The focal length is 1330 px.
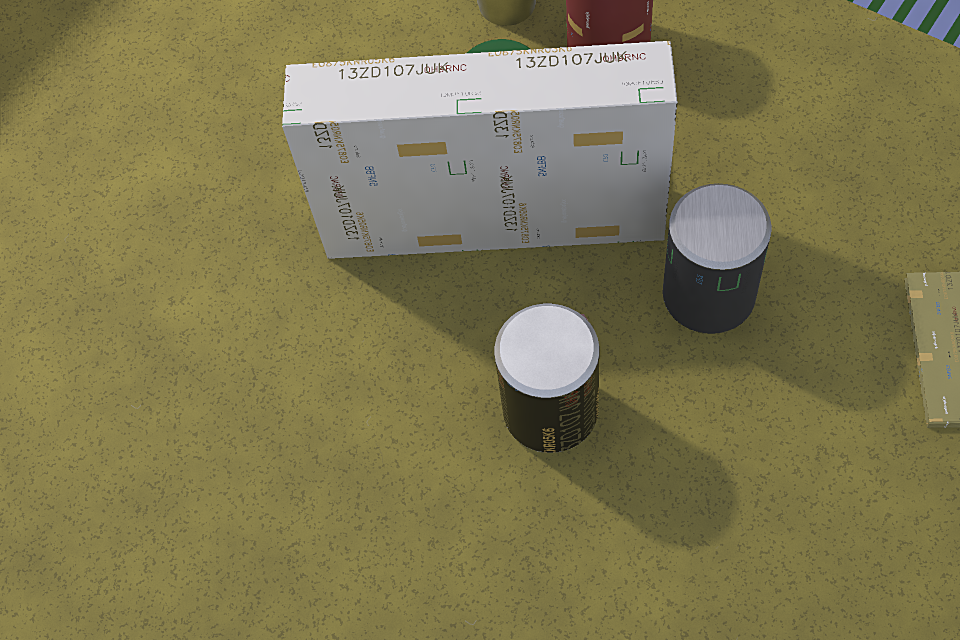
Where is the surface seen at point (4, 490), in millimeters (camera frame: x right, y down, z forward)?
(-370, 133, 1032)

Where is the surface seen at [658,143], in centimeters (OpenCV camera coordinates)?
(13.1, -12.9, 97.2)

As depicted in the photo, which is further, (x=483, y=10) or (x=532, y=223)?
(x=483, y=10)

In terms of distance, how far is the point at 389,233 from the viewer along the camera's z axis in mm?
1075

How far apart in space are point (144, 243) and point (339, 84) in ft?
0.897

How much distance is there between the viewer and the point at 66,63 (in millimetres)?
1228

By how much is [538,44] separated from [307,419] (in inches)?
16.08

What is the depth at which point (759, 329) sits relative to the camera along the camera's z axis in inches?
41.30

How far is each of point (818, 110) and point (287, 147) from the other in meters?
0.462

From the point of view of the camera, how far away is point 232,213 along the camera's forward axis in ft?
3.731

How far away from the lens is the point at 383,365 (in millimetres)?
1059

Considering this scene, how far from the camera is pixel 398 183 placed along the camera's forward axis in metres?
1.011

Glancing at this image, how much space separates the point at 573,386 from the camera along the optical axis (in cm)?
91.9

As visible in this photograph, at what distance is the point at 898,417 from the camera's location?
3.301ft

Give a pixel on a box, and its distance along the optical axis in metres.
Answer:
(485, 148), 0.973 metres

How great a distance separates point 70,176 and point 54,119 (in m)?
0.067

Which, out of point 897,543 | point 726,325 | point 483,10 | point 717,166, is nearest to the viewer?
point 897,543

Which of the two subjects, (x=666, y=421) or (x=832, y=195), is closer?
(x=666, y=421)
